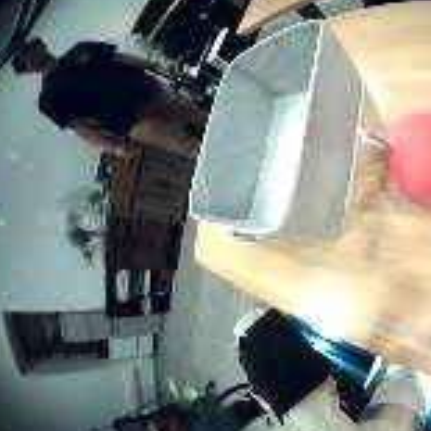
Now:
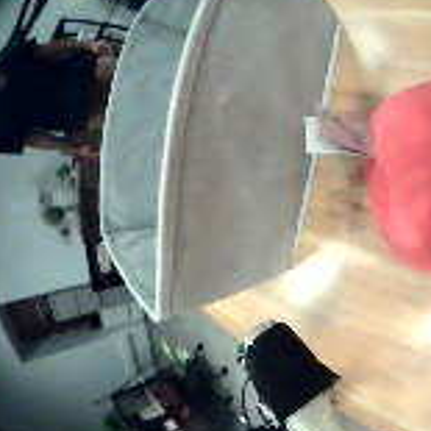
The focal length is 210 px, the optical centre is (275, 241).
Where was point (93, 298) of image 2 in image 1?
[104, 326]
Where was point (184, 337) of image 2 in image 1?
[193, 377]
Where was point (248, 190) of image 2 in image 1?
[326, 166]
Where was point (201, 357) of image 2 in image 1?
[212, 394]
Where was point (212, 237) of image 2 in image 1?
[311, 184]
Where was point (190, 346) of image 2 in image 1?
[199, 384]
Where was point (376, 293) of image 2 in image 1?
[402, 239]
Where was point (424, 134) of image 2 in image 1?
[410, 130]
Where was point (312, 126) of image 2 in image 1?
[362, 130]
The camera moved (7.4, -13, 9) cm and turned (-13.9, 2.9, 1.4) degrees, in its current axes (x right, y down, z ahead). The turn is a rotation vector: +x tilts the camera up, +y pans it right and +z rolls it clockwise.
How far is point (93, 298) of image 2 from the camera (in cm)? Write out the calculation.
Same point in image 1: (104, 326)
Lens distortion: too large to triangulate
Depth: about 207.2 cm
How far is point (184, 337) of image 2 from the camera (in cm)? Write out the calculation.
Same point in image 1: (193, 377)
Lens distortion: too large to triangulate
Depth: about 227.8 cm
